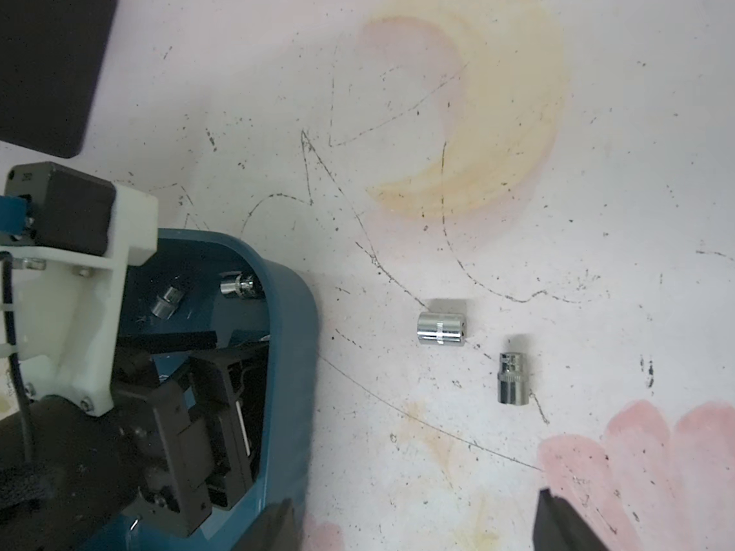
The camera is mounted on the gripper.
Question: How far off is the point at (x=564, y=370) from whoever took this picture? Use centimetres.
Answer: Approximately 23.0 cm.

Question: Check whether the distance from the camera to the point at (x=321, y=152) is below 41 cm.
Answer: Yes.

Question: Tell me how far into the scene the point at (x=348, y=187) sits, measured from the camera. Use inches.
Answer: Approximately 11.5 in.

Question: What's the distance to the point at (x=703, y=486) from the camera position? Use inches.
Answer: Approximately 7.9 in.

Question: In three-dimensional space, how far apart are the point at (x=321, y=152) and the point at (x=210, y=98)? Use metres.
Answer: Approximately 0.109 m.

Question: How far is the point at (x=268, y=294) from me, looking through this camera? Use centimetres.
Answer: Approximately 23.0 cm.

